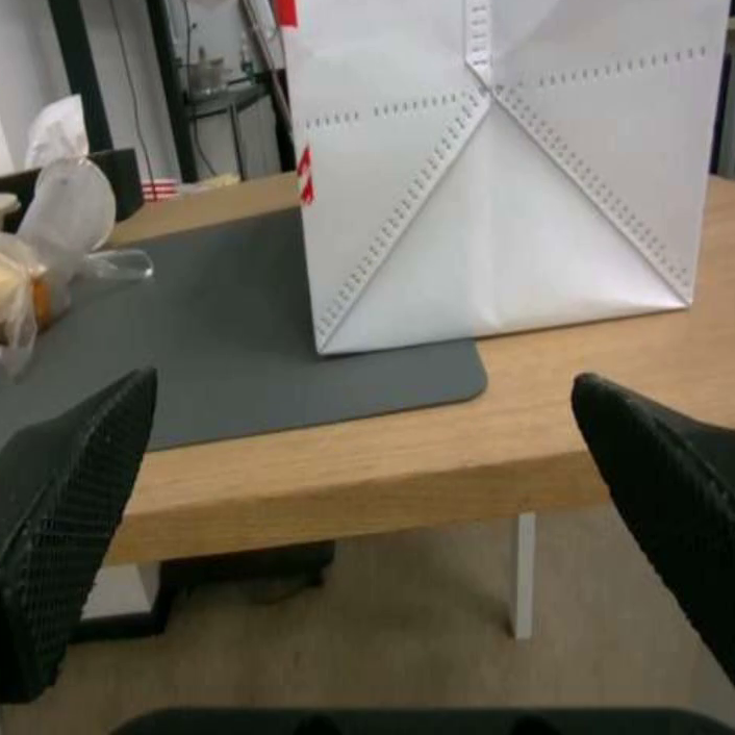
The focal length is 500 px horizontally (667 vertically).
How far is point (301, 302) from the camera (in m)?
0.34
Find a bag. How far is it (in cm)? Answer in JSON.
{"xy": [503, 140], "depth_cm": 22.9}
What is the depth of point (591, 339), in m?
0.23
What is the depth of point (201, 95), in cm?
177.8
